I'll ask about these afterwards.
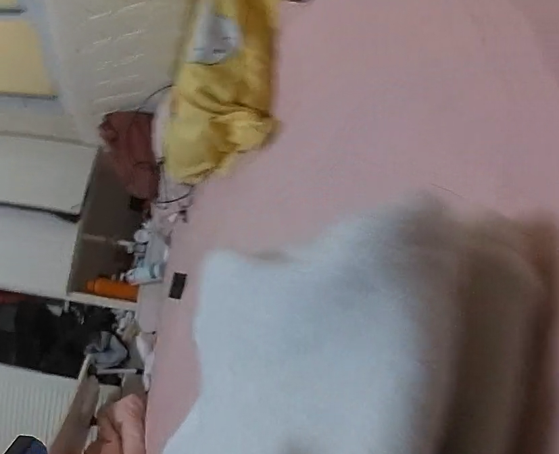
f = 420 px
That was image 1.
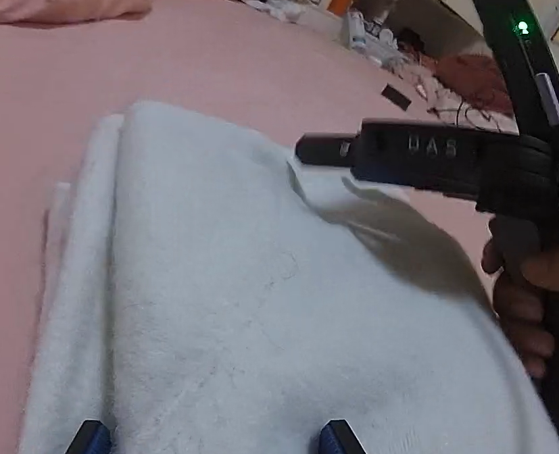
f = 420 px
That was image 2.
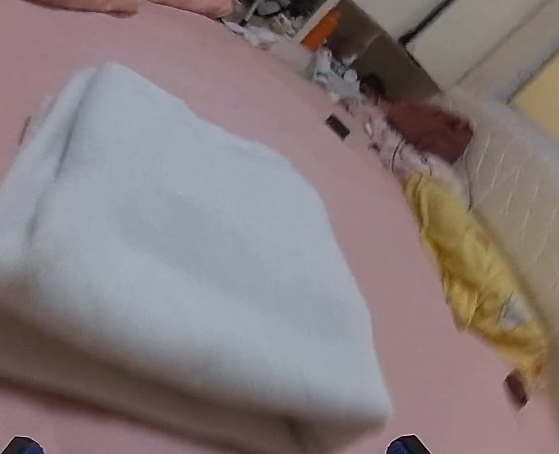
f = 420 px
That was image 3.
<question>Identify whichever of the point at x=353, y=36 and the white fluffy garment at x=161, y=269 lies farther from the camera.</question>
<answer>point at x=353, y=36</answer>
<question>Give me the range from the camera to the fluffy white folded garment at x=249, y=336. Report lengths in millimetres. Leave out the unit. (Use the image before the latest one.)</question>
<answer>120</answer>
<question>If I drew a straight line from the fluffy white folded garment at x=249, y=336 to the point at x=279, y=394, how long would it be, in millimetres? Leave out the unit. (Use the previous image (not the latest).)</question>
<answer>19</answer>
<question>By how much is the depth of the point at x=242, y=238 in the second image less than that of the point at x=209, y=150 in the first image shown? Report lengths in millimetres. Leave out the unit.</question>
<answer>510</answer>
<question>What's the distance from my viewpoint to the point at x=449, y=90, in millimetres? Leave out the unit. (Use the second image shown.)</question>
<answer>1293</answer>
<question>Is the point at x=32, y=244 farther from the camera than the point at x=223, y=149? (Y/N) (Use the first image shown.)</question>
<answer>Y.</answer>
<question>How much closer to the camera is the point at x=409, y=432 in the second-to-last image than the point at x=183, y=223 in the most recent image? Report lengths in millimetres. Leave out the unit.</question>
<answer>67</answer>
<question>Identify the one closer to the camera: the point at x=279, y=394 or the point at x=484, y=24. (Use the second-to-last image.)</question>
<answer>point at x=279, y=394</answer>
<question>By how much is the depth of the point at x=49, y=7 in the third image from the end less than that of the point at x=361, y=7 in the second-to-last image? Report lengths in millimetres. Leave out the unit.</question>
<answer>820</answer>
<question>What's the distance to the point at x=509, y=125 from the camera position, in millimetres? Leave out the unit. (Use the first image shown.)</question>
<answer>167</answer>
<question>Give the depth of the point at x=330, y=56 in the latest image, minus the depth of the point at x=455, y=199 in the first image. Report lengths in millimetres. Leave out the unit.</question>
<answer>1481</answer>
